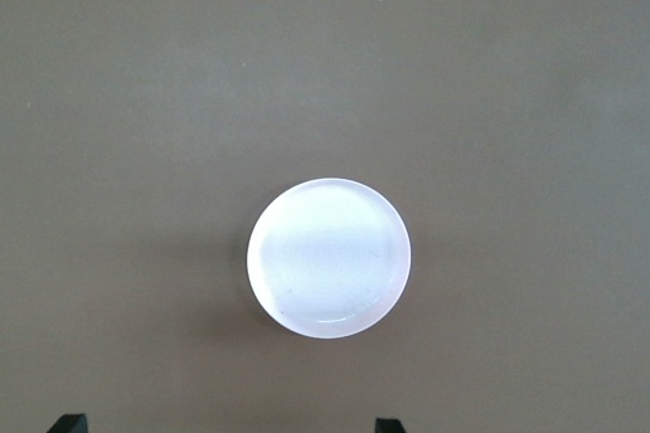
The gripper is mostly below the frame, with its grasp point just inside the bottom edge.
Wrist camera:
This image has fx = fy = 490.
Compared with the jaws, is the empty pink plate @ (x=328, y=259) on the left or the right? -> right
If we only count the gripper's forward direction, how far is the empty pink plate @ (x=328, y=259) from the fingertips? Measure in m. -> roughly 0.402 metres
